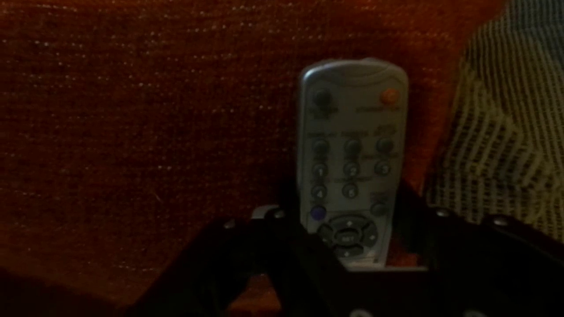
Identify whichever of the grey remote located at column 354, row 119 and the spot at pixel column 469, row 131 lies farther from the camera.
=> The spot at pixel column 469, row 131.
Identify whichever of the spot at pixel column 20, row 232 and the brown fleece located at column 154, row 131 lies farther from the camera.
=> The spot at pixel column 20, row 232.
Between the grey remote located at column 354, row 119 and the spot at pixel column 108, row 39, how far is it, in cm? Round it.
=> 13 centimetres.
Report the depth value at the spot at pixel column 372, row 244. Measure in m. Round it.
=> 0.16 metres.
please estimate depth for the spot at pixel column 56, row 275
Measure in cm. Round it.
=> 21 centimetres.
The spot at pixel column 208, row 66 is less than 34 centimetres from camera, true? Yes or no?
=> Yes.
